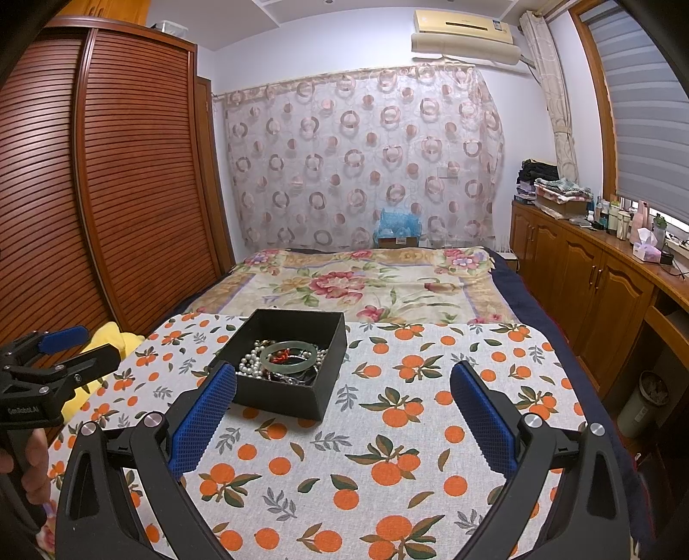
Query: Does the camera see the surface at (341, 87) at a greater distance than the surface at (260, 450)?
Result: Yep.
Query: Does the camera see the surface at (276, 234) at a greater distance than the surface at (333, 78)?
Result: Yep.
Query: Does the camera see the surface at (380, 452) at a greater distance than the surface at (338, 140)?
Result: Nope.
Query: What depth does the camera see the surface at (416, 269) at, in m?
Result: 1.26 m or so.
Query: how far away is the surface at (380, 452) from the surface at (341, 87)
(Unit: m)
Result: Roughly 2.24 m in a straight line.
